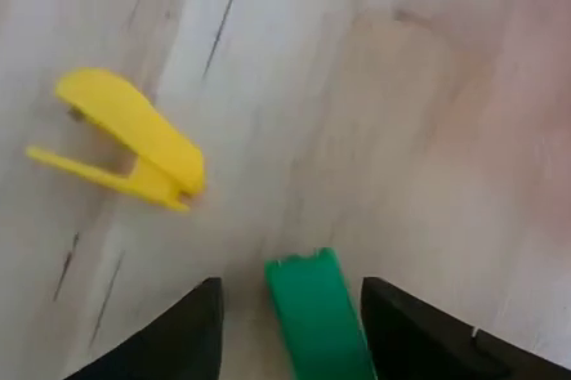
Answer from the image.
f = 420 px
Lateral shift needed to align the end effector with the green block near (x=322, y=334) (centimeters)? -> My estimate is 0.3cm to the right.
